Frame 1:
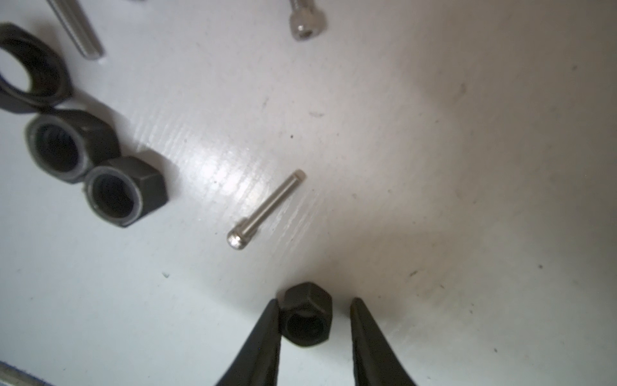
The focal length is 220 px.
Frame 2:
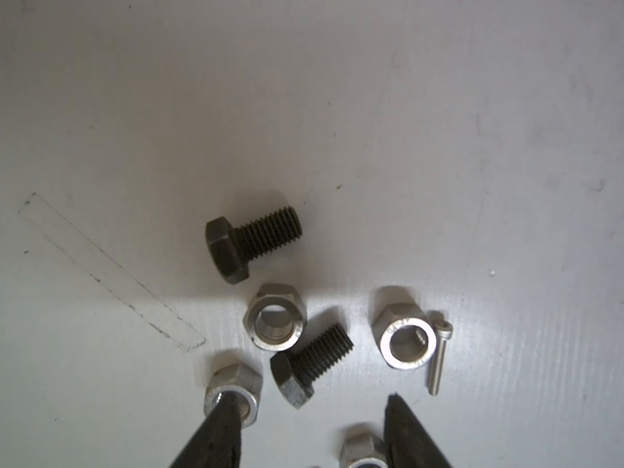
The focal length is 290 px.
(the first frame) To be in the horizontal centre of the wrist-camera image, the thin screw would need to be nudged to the right.
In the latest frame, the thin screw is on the right.
